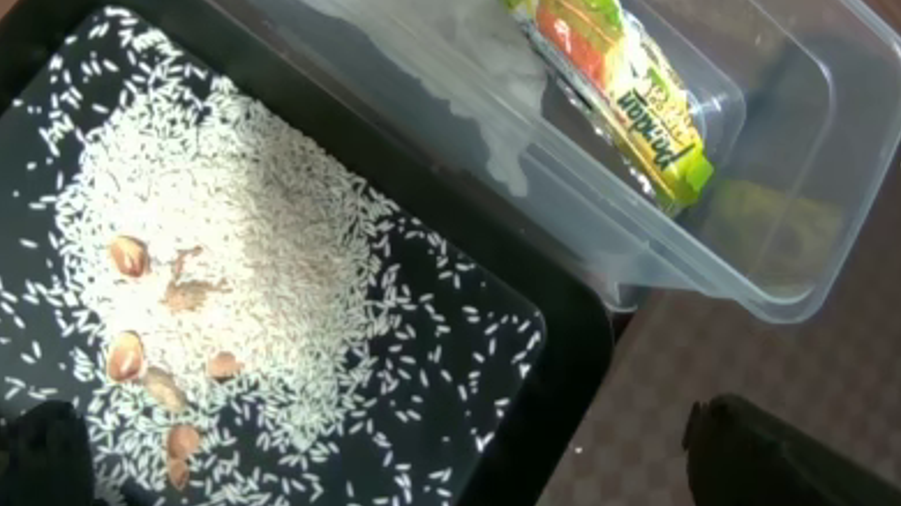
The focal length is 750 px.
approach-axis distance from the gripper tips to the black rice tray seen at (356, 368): 18.2 cm
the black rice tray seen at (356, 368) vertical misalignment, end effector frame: 14.5 cm down
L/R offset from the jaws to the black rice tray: 1.1 cm left
